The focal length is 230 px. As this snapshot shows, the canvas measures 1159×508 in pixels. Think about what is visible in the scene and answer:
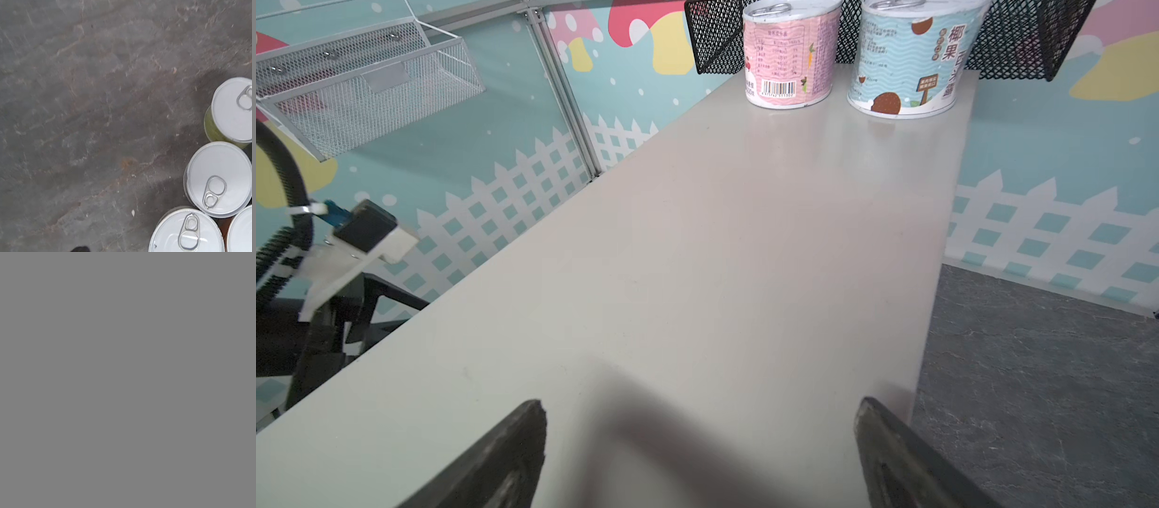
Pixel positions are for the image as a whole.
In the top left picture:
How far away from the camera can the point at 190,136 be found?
302 millimetres

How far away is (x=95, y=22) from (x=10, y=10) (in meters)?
0.116

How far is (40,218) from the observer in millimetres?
312

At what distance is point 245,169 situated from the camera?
22.2 cm

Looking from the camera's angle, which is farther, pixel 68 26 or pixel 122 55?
pixel 68 26

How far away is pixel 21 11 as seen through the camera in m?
0.392

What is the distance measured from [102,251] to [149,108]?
17.3cm

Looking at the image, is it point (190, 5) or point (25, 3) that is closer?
point (190, 5)

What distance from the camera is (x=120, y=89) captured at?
337 mm

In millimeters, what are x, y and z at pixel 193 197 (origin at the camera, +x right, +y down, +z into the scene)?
(69, 70, 227)

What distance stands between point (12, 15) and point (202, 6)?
0.891 feet

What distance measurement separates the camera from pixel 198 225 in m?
0.218

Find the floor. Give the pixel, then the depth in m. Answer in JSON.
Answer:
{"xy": [12, 111], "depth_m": 0.353}

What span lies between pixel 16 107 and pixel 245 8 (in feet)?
1.178

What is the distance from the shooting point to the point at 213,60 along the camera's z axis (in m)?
0.325

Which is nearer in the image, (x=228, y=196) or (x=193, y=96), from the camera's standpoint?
(x=228, y=196)

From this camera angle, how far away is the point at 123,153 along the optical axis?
1.029 ft

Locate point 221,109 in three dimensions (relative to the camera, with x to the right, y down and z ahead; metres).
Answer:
(0.109, -0.018, 0.245)
